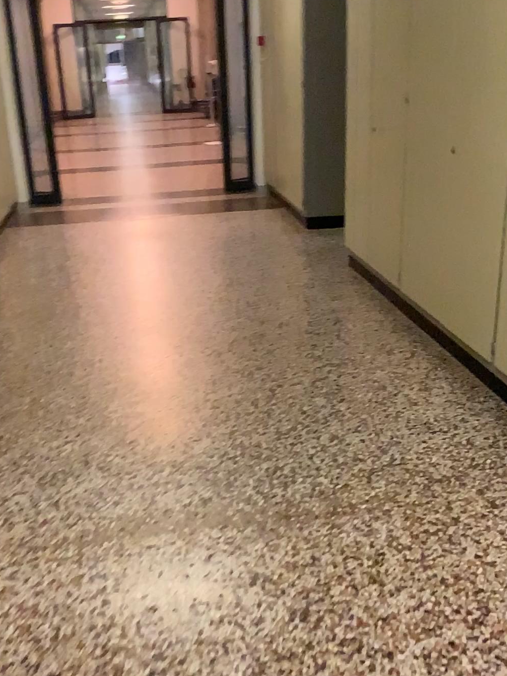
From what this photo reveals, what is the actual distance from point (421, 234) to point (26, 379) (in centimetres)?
212

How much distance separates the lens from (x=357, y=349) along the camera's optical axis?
13.5 feet

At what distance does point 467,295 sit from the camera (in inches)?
144

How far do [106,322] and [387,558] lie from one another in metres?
2.64

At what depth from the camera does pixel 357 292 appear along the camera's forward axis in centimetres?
497

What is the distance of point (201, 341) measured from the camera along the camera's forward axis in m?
4.29

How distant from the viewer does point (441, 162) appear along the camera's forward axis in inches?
153

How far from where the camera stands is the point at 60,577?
236cm

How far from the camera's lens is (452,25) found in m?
3.66

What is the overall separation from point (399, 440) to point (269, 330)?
1.42 m

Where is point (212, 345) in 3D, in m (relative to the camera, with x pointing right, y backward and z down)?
(-0.21, -4.23, 0.04)

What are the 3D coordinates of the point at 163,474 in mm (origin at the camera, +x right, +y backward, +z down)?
(-333, -2960, 505)

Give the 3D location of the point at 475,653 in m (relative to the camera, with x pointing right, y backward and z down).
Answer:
(0.55, -2.01, 0.78)

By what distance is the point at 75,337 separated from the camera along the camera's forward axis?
4.40 meters

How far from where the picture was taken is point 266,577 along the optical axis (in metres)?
2.35

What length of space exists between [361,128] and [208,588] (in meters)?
3.25

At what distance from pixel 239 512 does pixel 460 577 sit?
2.47 ft
